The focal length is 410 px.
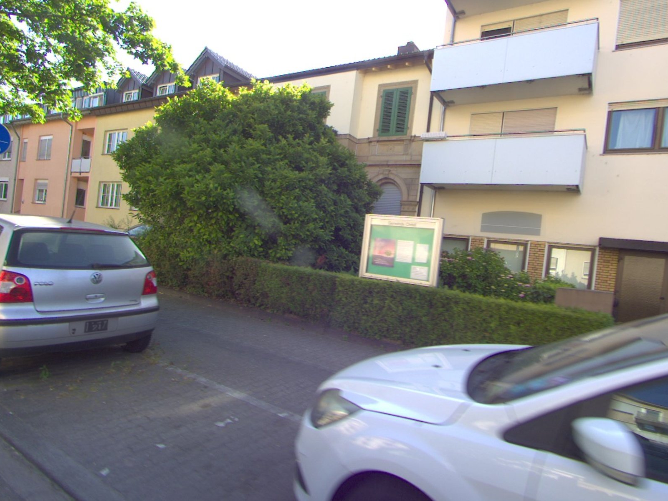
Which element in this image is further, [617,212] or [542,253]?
[542,253]

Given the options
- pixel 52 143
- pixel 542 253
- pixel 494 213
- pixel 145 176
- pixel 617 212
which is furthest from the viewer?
pixel 52 143

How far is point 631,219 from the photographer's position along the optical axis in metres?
10.5

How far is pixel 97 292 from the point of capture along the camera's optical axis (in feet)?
13.6

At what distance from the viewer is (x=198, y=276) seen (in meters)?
8.66

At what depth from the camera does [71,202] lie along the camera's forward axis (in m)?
28.0

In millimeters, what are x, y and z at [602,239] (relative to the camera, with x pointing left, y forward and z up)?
(-6784, 10139, 284)

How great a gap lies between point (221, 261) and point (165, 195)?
62.0 inches

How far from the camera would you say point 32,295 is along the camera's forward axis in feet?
12.2

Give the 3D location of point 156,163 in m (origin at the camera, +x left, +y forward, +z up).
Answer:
(3.54, 8.45, 1.66)

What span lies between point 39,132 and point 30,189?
13.0 feet

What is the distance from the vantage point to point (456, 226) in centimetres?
1314

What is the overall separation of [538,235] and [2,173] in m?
40.1

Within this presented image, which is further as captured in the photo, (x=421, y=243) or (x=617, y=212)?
(x=617, y=212)

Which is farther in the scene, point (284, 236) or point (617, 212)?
point (617, 212)

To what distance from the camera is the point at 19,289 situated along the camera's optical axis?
3727mm

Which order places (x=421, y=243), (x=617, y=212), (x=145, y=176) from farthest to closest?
(x=617, y=212)
(x=145, y=176)
(x=421, y=243)

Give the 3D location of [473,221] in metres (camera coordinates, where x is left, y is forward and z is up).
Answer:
(-4.40, 12.84, 0.88)

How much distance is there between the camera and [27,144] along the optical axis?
1249 inches

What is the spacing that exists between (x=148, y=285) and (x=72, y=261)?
781 mm

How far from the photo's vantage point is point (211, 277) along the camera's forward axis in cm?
841

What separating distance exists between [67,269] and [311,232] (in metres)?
4.92

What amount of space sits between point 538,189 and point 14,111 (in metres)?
15.3
